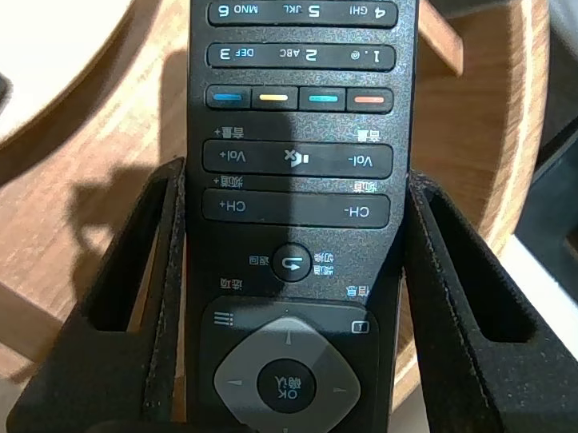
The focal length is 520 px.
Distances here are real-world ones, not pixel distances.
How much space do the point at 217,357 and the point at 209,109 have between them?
0.141 feet

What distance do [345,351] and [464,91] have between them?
22.1 centimetres

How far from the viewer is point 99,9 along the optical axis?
18.2cm

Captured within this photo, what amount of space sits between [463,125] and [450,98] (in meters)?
0.018

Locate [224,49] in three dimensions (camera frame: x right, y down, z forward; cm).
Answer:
(-1.1, -2.8, 8.6)

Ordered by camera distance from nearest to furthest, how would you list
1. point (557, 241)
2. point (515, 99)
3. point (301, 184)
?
point (301, 184)
point (515, 99)
point (557, 241)

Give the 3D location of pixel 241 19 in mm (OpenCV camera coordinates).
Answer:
(-8, -33, 85)

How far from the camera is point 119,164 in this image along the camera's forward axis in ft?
0.955

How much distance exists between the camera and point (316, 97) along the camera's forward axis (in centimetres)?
8.7

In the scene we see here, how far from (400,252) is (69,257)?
251 mm

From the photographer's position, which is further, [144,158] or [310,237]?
[144,158]

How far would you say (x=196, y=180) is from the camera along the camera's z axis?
0.090m

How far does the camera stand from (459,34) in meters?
0.275

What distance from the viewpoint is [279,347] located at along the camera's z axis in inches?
3.57

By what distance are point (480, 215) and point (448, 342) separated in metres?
0.201

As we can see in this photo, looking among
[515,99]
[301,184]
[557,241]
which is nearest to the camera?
[301,184]

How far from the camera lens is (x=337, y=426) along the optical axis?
9.2cm

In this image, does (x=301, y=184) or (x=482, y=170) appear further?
(x=482, y=170)

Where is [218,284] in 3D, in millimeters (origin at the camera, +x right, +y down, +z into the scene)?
(-12, 12, 91)

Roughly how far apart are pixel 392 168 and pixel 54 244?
0.826 ft

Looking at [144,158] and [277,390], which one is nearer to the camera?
[277,390]

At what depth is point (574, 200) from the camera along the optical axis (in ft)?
1.231

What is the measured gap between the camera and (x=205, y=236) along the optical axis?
9.0cm
